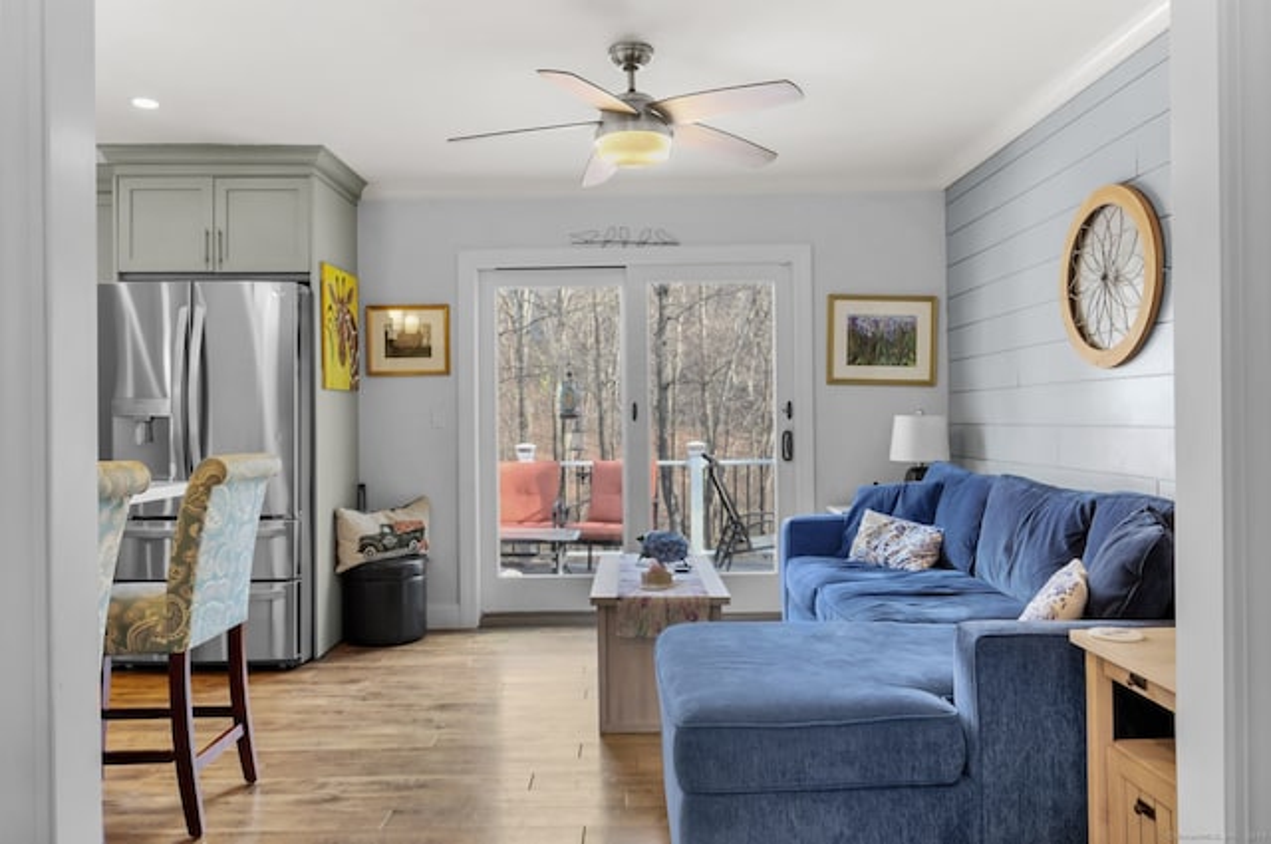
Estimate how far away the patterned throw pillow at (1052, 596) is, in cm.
254.4
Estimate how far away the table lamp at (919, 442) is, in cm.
482.2
